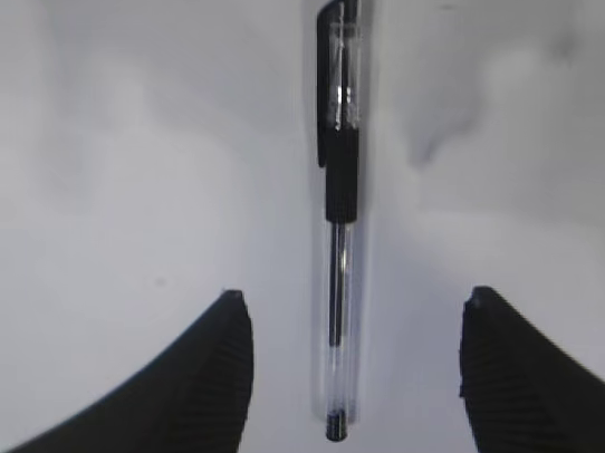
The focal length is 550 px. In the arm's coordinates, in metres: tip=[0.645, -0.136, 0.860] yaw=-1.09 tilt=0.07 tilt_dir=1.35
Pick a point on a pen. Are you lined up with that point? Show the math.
Pen: at (338, 20)
Going straight down, the gripper lands at: (361, 204)
Offset right in the picture ≈ -0.007 m
Offset up in the picture ≈ 0.056 m
Picture right, in the arm's axes = (cos(yaw), sin(yaw)) = (cos(-1.09), sin(-1.09)) = (0.462, -0.887)
Picture up, in the arm's axes = (-sin(yaw), cos(yaw)) = (0.887, 0.462)
Move = offset right × picture right + offset up × picture up = -0.007 × (0.462, -0.887) + 0.056 × (0.887, 0.462) = (0.046, 0.032) m
New position = tip + move = (0.645, -0.136) + (0.046, 0.032) = (0.691, -0.104) m
Distance to move = √(0.046² + 0.032²) = 0.056 m
Lined up (within 0.02 m)? 0.056 ≥ 0.02, so no
